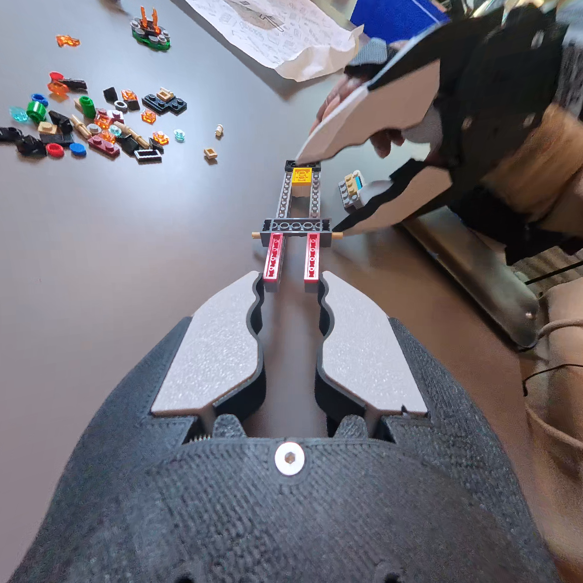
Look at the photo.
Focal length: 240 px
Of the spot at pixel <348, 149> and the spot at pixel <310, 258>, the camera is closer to the spot at pixel <310, 258>.
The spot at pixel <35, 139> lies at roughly 145 millimetres from the camera.
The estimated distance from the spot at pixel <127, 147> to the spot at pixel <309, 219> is 138 millimetres.
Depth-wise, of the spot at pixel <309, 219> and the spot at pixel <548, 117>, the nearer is the spot at pixel <309, 219>.
